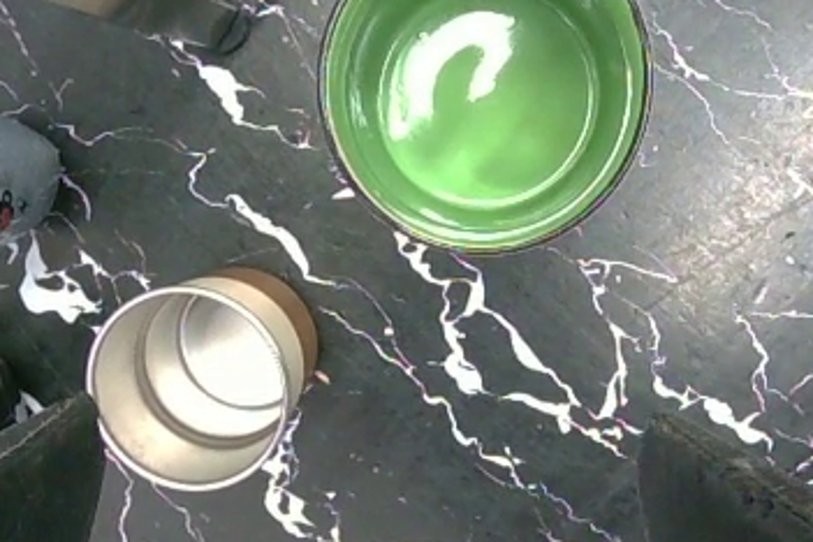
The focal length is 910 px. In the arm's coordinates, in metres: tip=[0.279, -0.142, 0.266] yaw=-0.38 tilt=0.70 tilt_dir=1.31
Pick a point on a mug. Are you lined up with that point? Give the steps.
Mug: at (487, 45)
Spot straight below the gripper: (432, 252)
Error right in the picture ≈ 0.022 m
Error up in the picture ≈ 0.086 m
Picture right, in the arm's axes = (cos(yaw), sin(yaw)) = (cos(-0.38), sin(-0.38)) = (0.929, -0.371)
Picture up, in the arm's axes = (-sin(yaw), cos(yaw)) = (0.371, 0.929)
Move = error right · picture right + error up · picture up = 0.022 · (0.929, -0.371) + 0.086 · (0.371, 0.929) = (0.052, 0.072) m
Goal = tip + move = (0.279, -0.142) + (0.052, 0.072) = (0.331, -0.070) m
Distance to move = √(0.052² + 0.072²) = 0.089 m
Lined up (within 0.02 m)? 0.089 ≥ 0.02, so no
